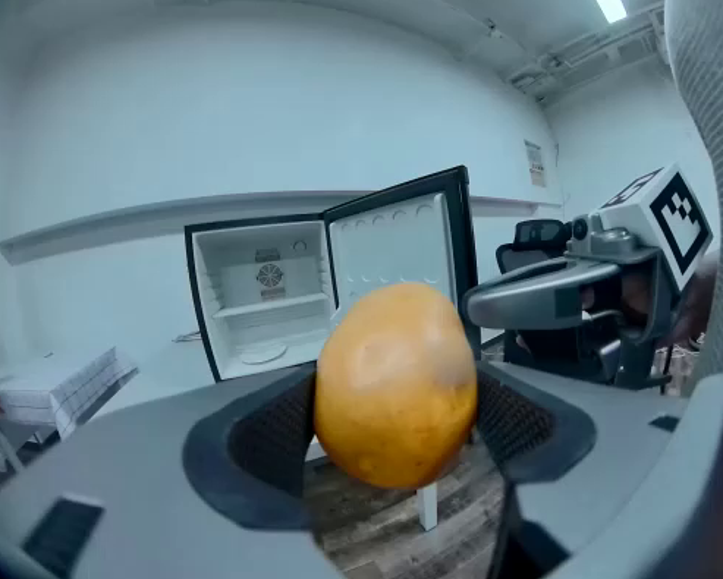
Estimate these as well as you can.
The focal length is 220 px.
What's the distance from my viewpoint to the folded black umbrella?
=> I can't tell, because I don't see any folded black umbrella.
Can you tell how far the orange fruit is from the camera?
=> The camera is 6.9 cm from the orange fruit.
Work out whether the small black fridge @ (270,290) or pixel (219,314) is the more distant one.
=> Farther: the small black fridge @ (270,290)
